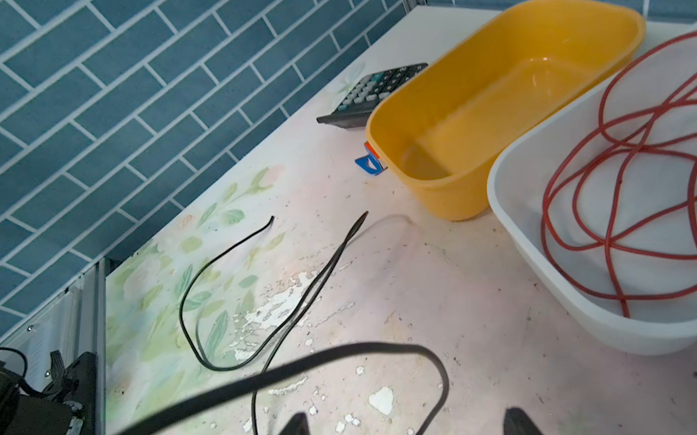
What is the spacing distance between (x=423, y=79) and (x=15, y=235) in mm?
630

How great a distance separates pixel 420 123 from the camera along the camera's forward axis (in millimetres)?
398

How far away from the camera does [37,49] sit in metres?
0.517

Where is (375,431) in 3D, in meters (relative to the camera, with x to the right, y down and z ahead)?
(0.021, 0.146, 0.242)

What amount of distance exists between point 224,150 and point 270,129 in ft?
0.296

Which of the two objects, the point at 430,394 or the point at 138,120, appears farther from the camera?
the point at 138,120

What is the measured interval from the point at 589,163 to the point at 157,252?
23.23 inches

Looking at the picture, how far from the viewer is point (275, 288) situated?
0.389 meters

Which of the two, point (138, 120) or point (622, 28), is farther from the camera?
point (138, 120)

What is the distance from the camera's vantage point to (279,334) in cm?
34.7

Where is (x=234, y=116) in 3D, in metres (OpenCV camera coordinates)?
(-0.195, -0.166, 0.655)

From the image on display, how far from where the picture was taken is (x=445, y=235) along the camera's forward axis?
31.1 cm

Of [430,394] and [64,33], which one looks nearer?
[430,394]

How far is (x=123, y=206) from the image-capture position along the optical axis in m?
0.637

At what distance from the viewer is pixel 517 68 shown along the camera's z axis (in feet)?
1.273

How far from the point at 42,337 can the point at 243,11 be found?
1.836 feet

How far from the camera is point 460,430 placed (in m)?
0.213
